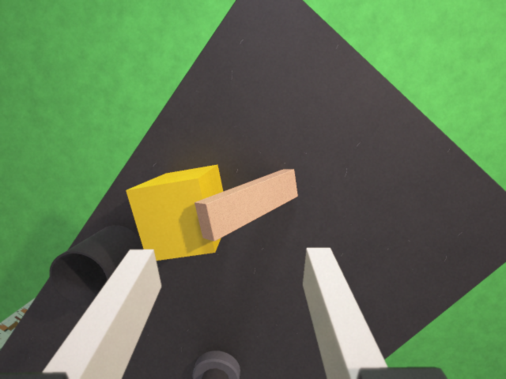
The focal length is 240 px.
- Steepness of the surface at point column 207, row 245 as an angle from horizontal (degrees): 0
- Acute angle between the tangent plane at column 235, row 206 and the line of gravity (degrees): 41
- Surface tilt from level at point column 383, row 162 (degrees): 0
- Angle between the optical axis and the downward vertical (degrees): 14
